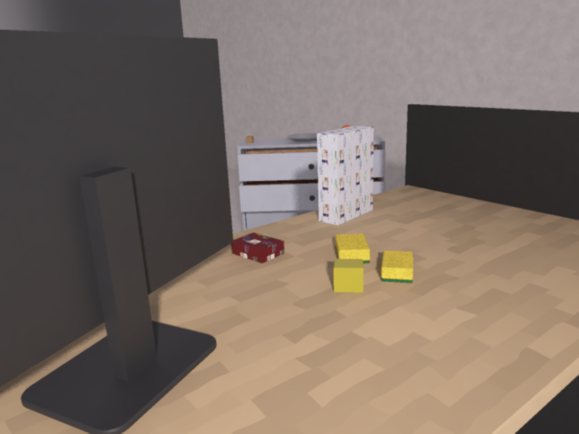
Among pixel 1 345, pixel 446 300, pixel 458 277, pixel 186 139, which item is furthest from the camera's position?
pixel 458 277

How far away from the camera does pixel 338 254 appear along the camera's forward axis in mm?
996

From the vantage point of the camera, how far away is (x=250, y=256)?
1.024 meters

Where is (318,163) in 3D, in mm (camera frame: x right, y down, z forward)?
(73, -132, 1210)

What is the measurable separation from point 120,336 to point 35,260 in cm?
14.9

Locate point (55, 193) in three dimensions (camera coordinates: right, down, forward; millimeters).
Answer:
(-256, -26, 532)

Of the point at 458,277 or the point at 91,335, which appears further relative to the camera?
the point at 458,277

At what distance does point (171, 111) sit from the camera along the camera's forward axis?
0.689 m

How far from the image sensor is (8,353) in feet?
1.643

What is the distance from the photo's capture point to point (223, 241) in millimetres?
845

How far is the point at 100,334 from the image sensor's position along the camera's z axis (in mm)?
762

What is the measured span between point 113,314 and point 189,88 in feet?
1.119

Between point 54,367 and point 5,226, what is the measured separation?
28.7 centimetres

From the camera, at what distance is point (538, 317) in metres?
0.758

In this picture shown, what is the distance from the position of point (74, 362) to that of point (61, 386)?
0.178ft

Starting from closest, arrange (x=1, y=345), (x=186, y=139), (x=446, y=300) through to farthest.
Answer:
(x=1, y=345) < (x=186, y=139) < (x=446, y=300)

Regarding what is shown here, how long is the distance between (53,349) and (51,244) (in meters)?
0.122

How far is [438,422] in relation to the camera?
0.551m

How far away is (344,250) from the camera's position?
3.211ft

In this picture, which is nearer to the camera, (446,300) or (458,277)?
(446,300)

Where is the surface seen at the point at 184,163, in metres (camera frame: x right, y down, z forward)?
(-0.158, -0.080, 0.727)

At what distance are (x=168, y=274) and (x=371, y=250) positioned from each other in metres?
0.486
